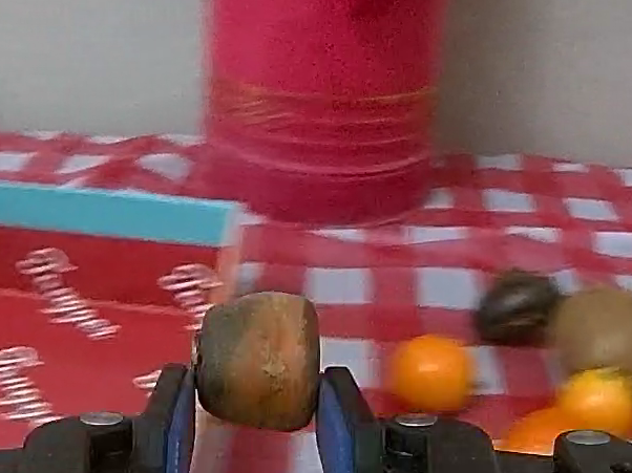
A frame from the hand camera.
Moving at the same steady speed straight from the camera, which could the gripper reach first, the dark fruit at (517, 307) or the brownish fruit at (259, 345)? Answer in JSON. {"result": "the brownish fruit"}
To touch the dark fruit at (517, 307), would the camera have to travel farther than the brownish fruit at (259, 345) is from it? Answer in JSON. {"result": "yes"}
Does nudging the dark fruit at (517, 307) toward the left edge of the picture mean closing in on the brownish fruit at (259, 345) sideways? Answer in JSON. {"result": "yes"}
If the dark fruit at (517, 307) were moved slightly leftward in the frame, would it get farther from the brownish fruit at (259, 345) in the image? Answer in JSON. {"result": "no"}
